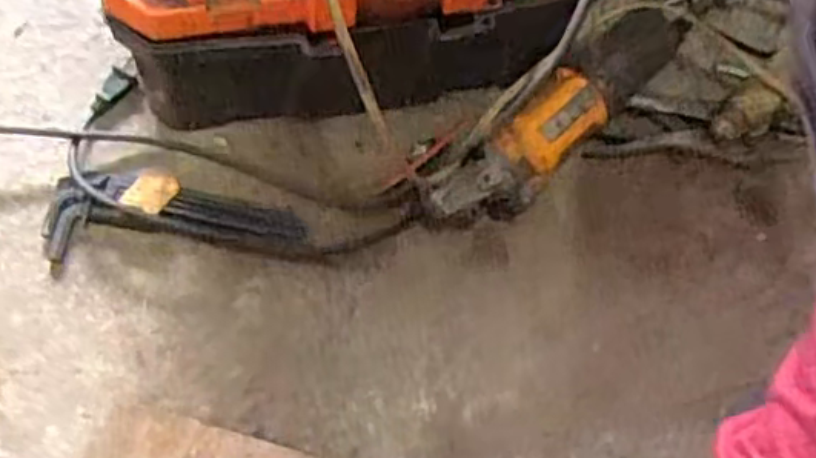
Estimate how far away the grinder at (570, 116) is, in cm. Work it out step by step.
Edge pixels: (442, 222), (673, 15)
Actual size ≈ 25.7 cm
Apparent size = √((673 - 442)² + (222 - 15)²) = 310 px
Focal length ≈ 930 px
Depth = focal length × actual size / apparent size = 930 × 25.7 / 310 = 77.1 cm
